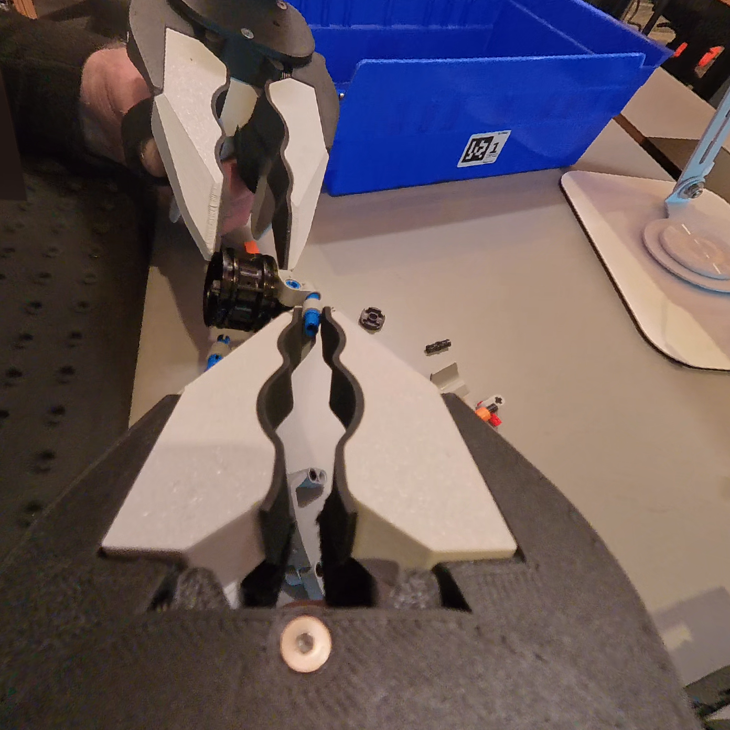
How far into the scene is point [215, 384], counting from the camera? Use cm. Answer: The depth is 9.3 cm.
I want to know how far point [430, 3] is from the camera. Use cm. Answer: 43.1 cm.
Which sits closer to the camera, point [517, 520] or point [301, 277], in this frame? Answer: I'd say point [517, 520].
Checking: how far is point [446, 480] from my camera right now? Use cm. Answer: 7.8 cm.
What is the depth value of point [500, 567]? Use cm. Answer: Somewhere near 6.6 cm.
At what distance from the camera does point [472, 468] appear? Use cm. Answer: Its depth is about 8.1 cm.
